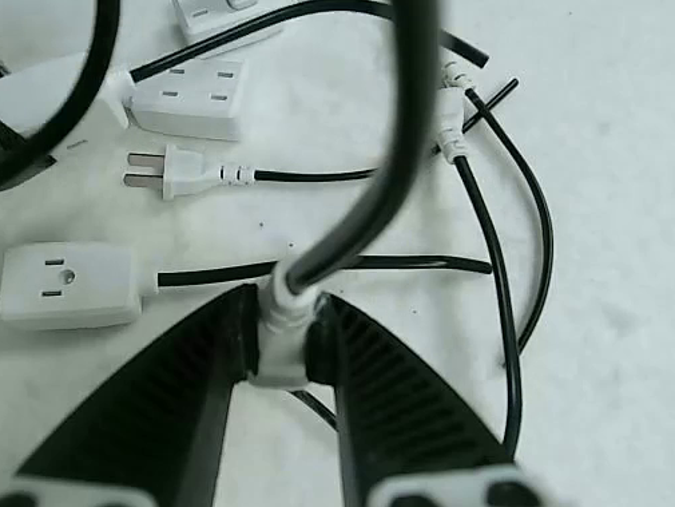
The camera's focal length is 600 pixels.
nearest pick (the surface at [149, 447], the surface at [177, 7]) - The surface at [149, 447].
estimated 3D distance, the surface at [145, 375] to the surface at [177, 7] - 8.5 inches.
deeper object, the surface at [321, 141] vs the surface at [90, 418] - The surface at [321, 141].
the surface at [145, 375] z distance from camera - 4.1 inches.
